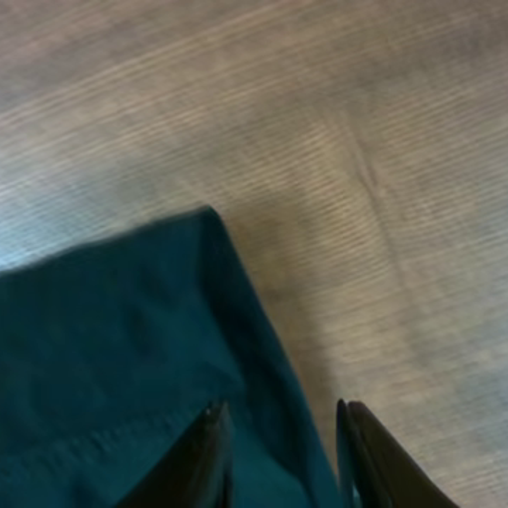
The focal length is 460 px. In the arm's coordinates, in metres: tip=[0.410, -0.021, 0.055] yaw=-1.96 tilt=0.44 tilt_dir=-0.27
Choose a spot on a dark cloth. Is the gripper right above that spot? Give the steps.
Dark cloth: at (23, 400)
Spot straight below the gripper: (303, 355)
Offset right in the image: about -0.104 m
Offset up in the image: about -0.020 m
Image right, in the arm's axes = (cos(yaw), sin(yaw)) = (cos(-1.96), sin(-1.96)) = (-0.379, -0.925)
Image up, in the arm's axes = (-sin(yaw), cos(yaw)) = (0.925, -0.379)
Move = offset right * image right + offset up * image up = -0.104 * (-0.379, -0.925) + (-0.020) * (0.925, -0.379) = (0.021, 0.104) m
New position = tip + move = (0.410, -0.021) + (0.021, 0.104) = (0.431, 0.083) m
Length of the move = sqrt(0.021^2 + 0.104^2) = 0.106 m
Lined up (within 0.02 m)? 0.106 >= 0.02, so no
